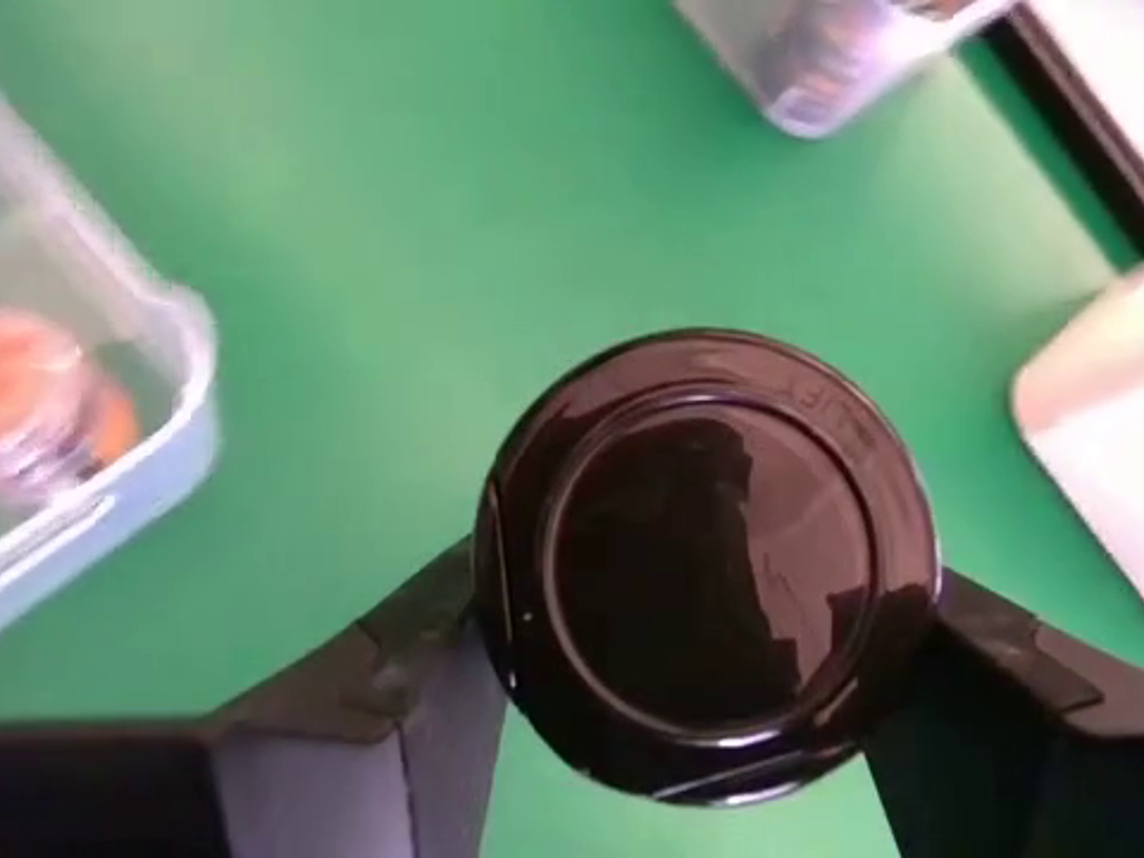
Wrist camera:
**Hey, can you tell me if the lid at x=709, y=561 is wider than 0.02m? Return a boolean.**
True

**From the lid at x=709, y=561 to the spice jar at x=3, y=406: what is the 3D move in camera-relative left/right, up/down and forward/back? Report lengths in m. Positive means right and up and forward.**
(-0.154, 0.019, 0.099)

